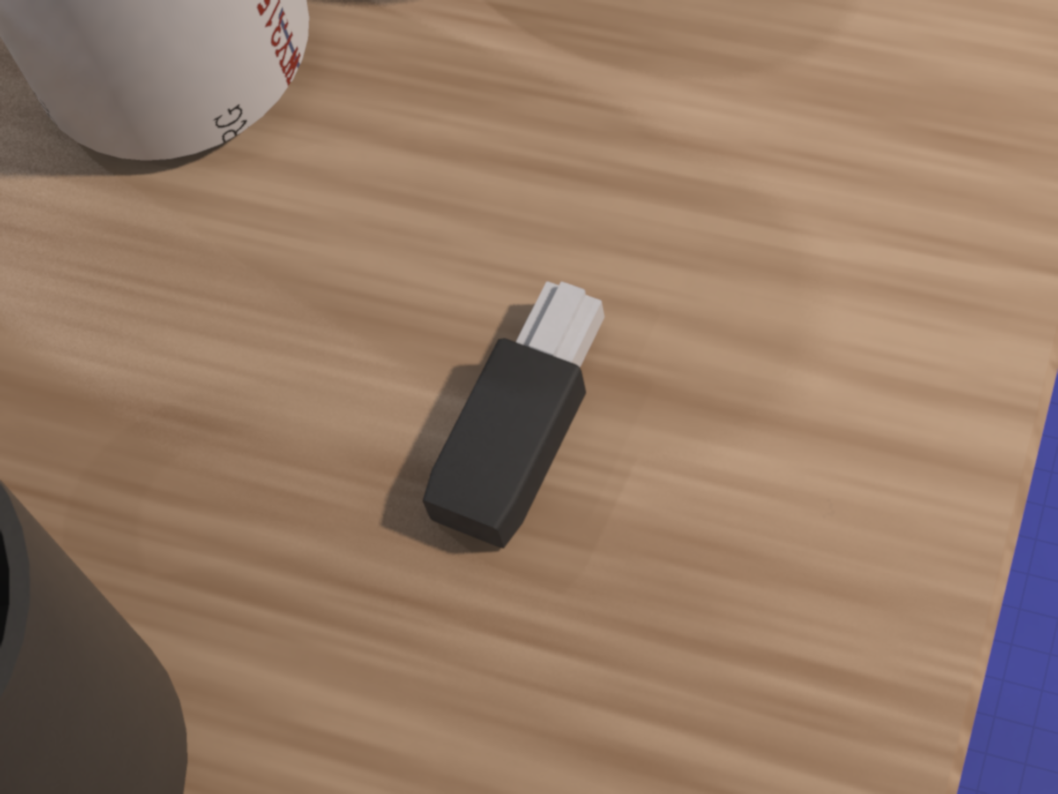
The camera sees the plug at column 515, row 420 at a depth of 38.7 cm.
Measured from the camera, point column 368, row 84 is 43.7 cm away.
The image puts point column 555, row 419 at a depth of 38.7 cm.
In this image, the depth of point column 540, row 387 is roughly 39.0 cm.
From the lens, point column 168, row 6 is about 38.7 cm away.
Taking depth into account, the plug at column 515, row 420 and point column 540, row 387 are 0.8 cm apart.
